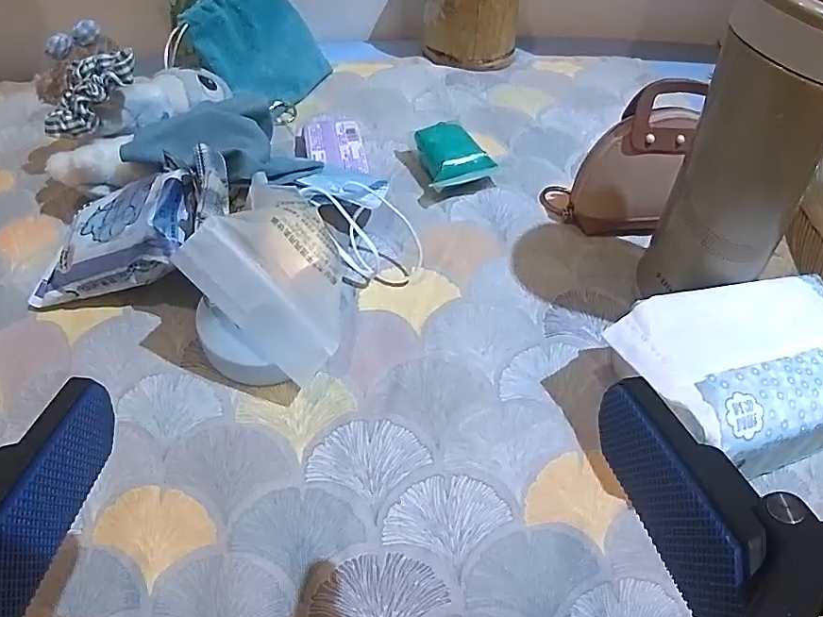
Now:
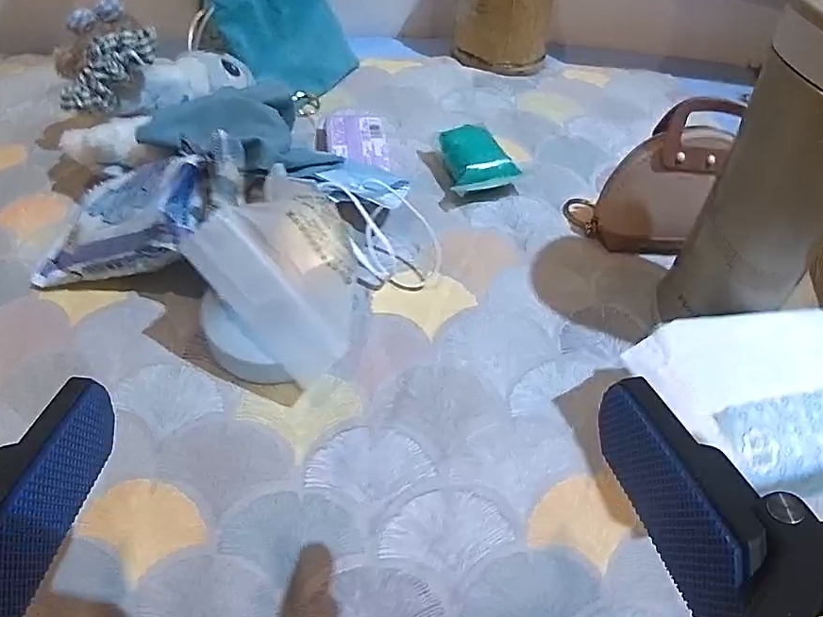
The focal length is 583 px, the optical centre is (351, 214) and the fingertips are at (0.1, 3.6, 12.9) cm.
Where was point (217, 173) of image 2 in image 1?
[202, 185]
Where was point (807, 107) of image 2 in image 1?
[767, 81]
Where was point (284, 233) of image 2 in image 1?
[269, 239]
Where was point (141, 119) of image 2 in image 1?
[123, 138]
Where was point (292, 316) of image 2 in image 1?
[283, 319]
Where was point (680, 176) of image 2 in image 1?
[650, 158]
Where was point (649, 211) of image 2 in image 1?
[623, 194]
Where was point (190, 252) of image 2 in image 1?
[181, 263]
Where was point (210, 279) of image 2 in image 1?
[202, 288]
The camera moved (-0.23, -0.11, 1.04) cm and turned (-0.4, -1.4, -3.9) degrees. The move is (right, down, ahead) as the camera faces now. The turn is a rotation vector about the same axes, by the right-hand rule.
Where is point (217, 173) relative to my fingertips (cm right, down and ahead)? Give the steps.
Match in image 1: (202, 185)
Lens distortion: small
Without the rotation = (202, 185) rotated by (0.4, 1.4, 3.9) degrees = (219, 172)
Parallax in x = 219 - 217 = 2 px, too small to triangulate
Estimated depth ≈ 25.7 cm
Right of the camera = (x - centre x) × depth / focal length = (217 - 351) × 25.7 / 583 = -5.9 cm
Down from the camera = (y - centre y) × depth / focal length = (173 - 214) × 25.7 / 583 = -1.8 cm
From the fingertips = (right, down, depth) - fingertips = (-5.9, -1.8, 25.7) - (0.1, 3.6, 12.9) = (-6.0, -5.4, 12.8) cm
Is that point where the fingertips would close? no
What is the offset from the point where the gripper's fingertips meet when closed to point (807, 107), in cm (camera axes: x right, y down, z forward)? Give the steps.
Match in image 1: (767, 81)
Lens distortion: too large to triangulate
Estimated depth ≈ 18.0 cm
Right of the camera ≈ 18.6 cm
Down from the camera ≈ -4.4 cm
From the fingertips = (right, down, depth) - fingertips = (18.6, -4.4, 18.0) - (0.1, 3.6, 12.9) = (18.5, -8.0, 5.1) cm
Is that point where the fingertips would close? no
